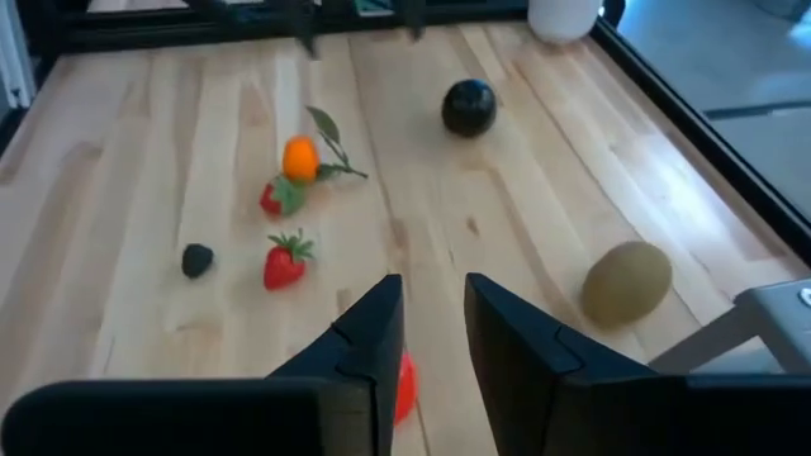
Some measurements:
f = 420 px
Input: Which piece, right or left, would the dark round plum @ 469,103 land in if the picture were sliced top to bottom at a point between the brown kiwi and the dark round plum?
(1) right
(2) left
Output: 2
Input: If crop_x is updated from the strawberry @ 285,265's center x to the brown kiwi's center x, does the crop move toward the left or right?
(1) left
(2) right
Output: 2
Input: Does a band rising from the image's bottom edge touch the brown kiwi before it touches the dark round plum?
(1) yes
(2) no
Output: 1
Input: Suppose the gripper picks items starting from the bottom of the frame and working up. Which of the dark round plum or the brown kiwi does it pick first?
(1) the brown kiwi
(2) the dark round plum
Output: 1
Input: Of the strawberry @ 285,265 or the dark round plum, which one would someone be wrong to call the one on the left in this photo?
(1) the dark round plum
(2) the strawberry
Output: 1
